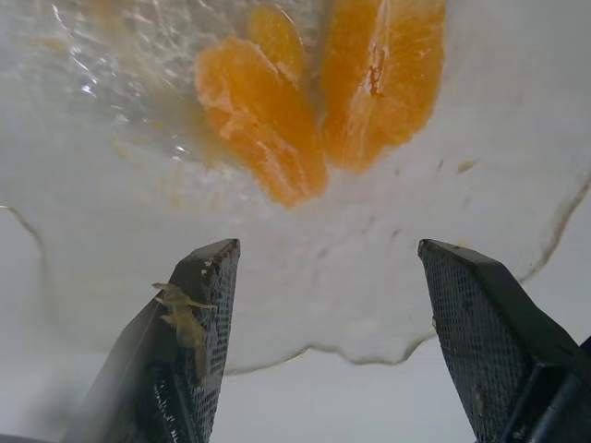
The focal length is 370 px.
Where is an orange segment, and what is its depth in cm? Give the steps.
Location: (382, 66)
Edge pixels: (322, 86), (439, 86)
Apparent size = 439 − 322 = 117 px
Physical size ≈ 3.7 cm
Depth = focal length × physical size / apparent size = 370 × 3.7 / 117 = 11.7 cm
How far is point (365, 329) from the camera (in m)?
0.21
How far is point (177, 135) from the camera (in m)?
0.14
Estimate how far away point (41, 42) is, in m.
0.12
